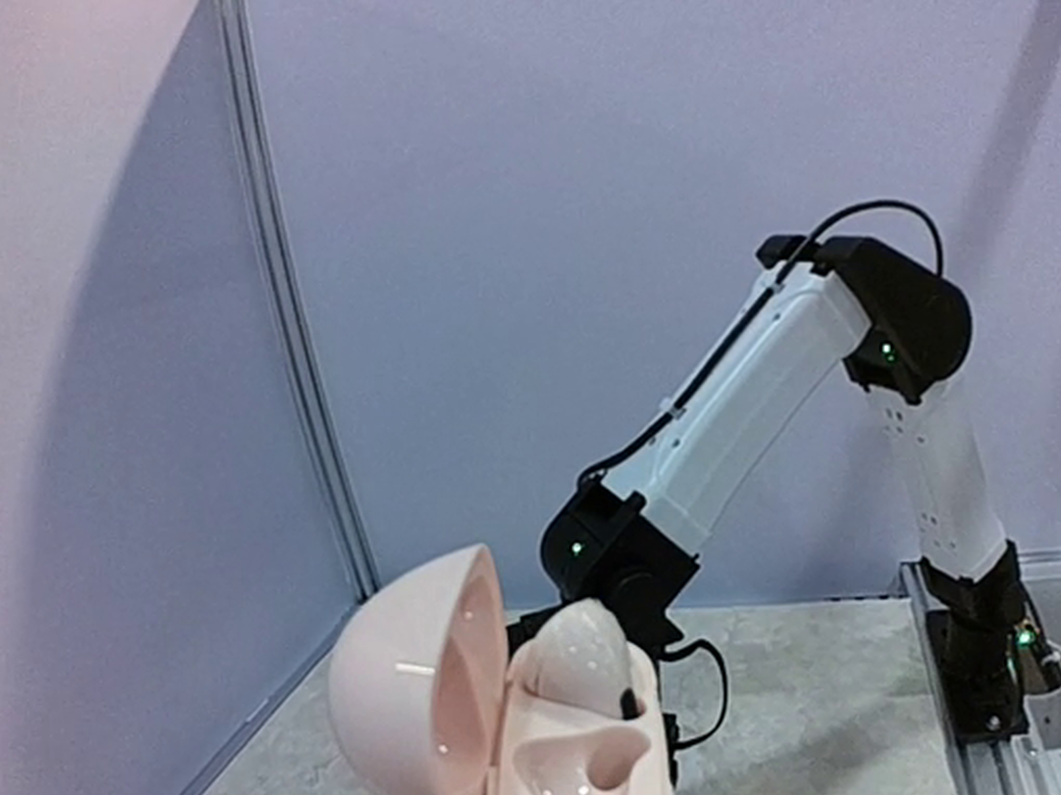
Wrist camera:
[request] Camera distance of the pale pink charging case?
(A) 1.8 inches
(B) 2.8 inches
[reply] B
[request] Looking at the earbud, how wide is it, in inches?
[reply] 0.5 inches.
[request] What's the range from the camera to the earbud?
(A) 0.8 inches
(B) 1.6 inches
(C) 3.4 inches
(D) 7.1 inches
[reply] C
